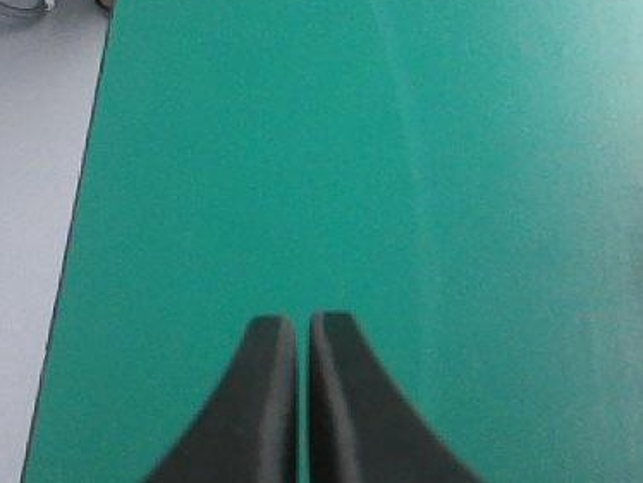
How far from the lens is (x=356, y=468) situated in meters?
0.081

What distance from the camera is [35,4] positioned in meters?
1.844

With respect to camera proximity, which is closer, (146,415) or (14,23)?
(146,415)

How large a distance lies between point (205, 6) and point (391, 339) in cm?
22.4

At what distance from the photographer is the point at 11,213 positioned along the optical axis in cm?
167.8

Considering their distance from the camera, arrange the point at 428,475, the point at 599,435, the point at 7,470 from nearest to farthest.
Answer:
1. the point at 428,475
2. the point at 599,435
3. the point at 7,470

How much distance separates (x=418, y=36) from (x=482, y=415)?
7.21 inches

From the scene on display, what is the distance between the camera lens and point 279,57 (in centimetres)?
44.0

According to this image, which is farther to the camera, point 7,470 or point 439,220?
point 7,470

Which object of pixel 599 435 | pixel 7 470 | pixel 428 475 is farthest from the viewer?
pixel 7 470

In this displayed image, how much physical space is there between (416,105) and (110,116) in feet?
0.574

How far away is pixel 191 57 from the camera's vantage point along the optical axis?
1.512ft

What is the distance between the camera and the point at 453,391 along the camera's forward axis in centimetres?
35.4

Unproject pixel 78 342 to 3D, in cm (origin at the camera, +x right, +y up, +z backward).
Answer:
(-11.9, -4.9, -42.1)

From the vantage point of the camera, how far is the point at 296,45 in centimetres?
44.0

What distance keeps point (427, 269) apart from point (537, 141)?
0.074 meters

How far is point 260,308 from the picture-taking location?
0.395 metres

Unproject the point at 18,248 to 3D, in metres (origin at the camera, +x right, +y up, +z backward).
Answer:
(-0.586, -0.013, -1.639)

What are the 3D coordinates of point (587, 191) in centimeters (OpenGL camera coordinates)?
(11.1, 2.1, -36.2)

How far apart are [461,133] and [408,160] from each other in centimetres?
2.7

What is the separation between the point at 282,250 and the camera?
1.313 ft

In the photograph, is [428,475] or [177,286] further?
[177,286]

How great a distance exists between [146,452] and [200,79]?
19.2 cm
